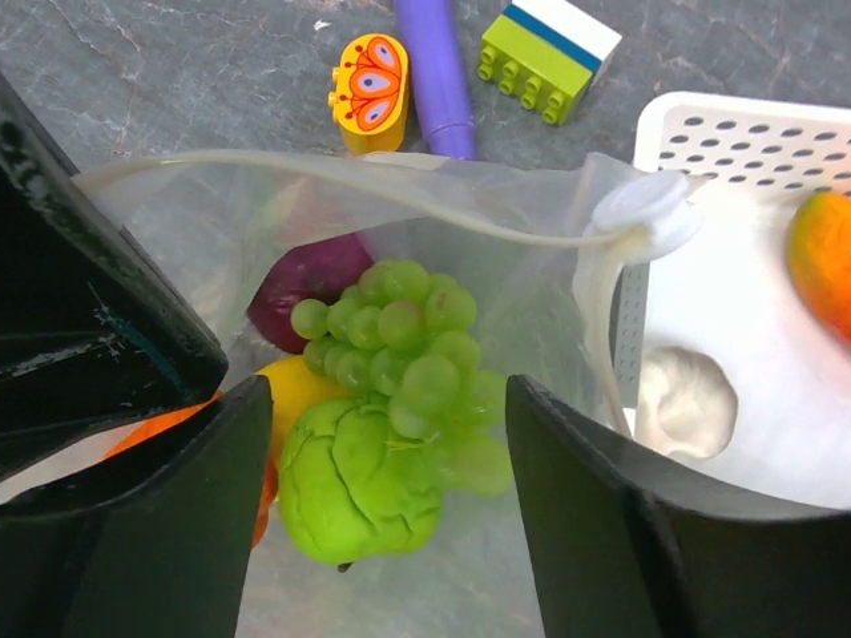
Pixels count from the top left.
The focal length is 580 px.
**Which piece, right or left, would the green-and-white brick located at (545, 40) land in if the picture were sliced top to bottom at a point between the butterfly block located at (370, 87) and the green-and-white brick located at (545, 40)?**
right

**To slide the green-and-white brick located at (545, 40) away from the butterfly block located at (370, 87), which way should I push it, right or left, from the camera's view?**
right

